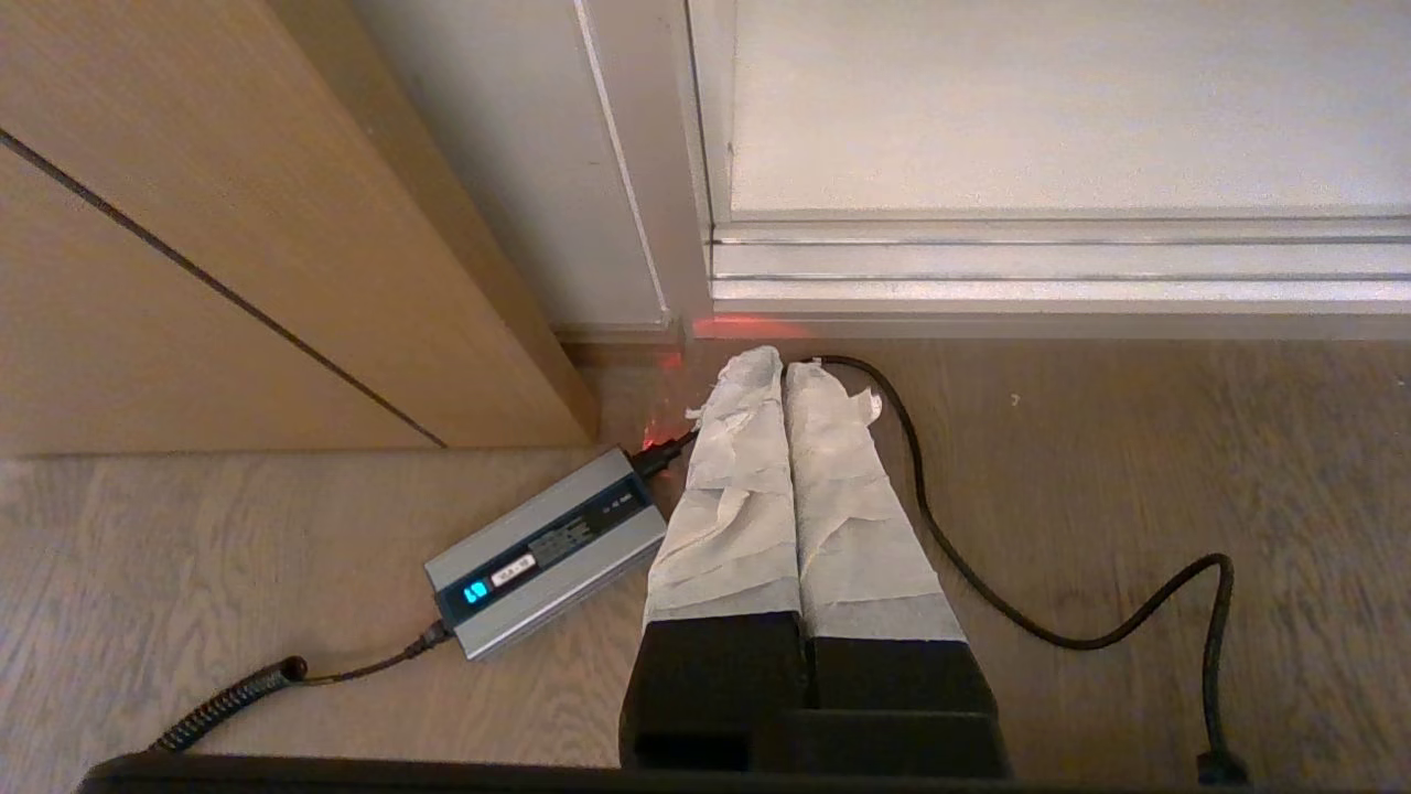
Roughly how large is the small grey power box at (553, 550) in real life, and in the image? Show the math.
True size ≈ 22.0 cm
Opposite edges: (443, 618), (648, 493)
Size in the image = sqrt((648 - 443)^2 + (618 - 493)^2) = 240 px
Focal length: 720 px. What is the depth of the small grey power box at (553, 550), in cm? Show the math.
Distance from the camera = focal length * true size / size in the image = 720 * 22.0 / 240 = 66.0 cm
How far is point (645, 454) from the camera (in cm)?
72.5
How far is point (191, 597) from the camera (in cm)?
74.3
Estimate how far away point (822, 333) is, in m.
0.78
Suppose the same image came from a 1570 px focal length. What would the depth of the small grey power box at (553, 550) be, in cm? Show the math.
Distance from the camera = focal length * true size / size in the image = 1570 * 22.0 / 240 = 143.9 cm
